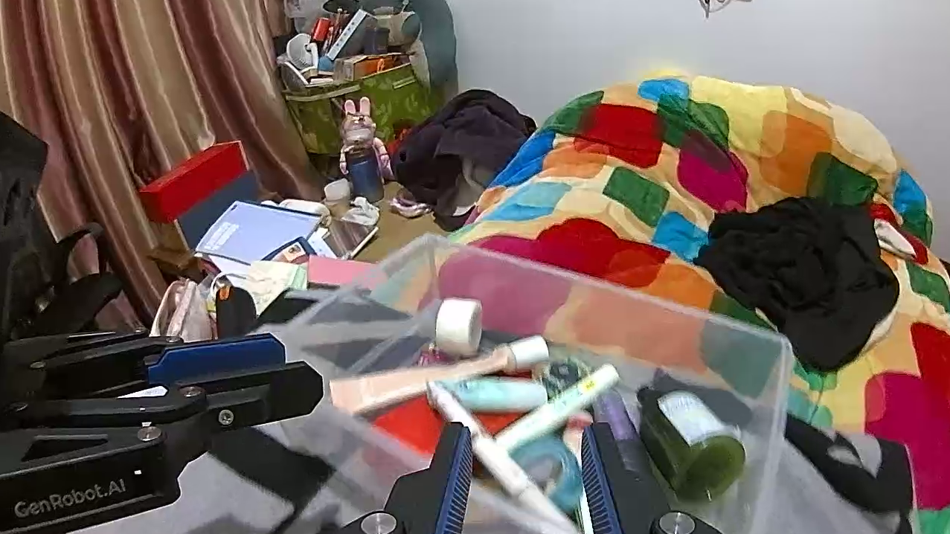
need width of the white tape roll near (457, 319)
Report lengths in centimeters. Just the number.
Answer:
3.1
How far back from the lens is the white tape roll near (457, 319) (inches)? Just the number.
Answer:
12.0
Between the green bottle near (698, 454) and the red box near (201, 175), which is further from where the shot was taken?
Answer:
red box
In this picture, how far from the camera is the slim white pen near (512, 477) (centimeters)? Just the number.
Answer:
19.3
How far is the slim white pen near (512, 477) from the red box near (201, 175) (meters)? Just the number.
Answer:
1.111
